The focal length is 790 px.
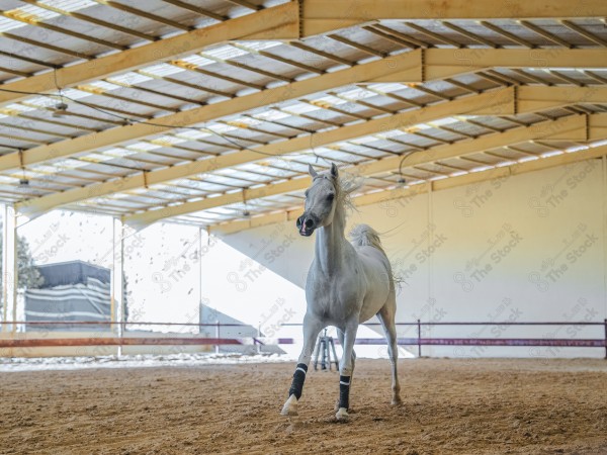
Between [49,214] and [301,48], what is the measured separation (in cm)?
1854

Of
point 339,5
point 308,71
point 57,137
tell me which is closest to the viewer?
point 339,5

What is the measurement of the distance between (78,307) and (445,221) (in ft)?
52.4

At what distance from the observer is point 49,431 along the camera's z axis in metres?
6.86

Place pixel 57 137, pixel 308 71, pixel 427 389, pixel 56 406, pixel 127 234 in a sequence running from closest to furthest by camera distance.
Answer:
pixel 56 406, pixel 427 389, pixel 308 71, pixel 57 137, pixel 127 234

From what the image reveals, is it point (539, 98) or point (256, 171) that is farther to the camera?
point (256, 171)

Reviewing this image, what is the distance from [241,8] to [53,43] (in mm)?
3912

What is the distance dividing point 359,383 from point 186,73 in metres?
8.49

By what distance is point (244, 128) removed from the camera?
23266 mm

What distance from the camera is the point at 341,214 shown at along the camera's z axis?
26.7 feet

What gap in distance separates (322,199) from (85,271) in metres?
27.8

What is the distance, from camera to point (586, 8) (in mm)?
12180

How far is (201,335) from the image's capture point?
36719 mm

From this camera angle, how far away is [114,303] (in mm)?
33688

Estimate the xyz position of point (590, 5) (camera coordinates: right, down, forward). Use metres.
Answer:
(4.42, -3.42, 12.16)

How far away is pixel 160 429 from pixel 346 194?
9.92 feet

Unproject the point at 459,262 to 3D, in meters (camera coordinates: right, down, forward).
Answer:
(6.02, 1.35, 30.41)

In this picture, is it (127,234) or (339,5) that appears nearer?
(339,5)

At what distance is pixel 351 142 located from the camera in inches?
1005

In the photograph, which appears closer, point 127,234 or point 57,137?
point 57,137

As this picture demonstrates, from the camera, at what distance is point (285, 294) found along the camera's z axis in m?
35.2

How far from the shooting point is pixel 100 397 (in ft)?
34.4

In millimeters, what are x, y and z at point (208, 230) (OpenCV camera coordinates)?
(-4568, 122, 38094)
